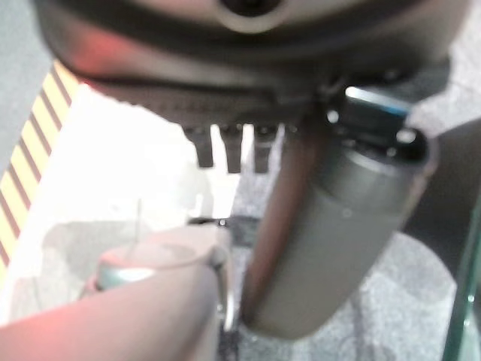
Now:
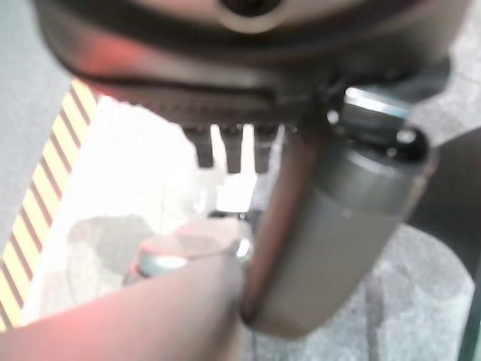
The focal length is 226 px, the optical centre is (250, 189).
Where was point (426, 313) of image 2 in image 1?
[414, 318]
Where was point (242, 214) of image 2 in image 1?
[222, 221]
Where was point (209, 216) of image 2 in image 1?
[188, 223]
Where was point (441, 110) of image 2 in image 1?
[424, 112]
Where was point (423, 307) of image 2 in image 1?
[410, 312]
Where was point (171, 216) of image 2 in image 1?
[149, 223]
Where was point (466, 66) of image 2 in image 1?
hidden
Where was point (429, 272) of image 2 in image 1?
[416, 275]
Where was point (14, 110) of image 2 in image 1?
out of view
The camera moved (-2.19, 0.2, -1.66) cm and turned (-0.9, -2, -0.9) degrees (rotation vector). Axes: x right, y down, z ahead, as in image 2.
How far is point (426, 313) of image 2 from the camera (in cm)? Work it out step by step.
Same point in image 1: (414, 318)
Lens distortion: small
Corrected for the turn = (414, 318) rotated by (0.9, 2, 0.9) degrees = (423, 319)
Disparity in y = 319 - 313 = 6 px, too small to triangulate
Estimated depth ~ 50.8 cm
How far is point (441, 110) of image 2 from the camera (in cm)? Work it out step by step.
Same point in image 1: (424, 112)
Lens distortion: small
Corrected for the turn = (424, 112) rotated by (0.9, 2, 0.9) degrees = (439, 109)
Disparity in x = 439 - 441 = -2 px, too small to triangulate
Estimated depth ~ 58.7 cm
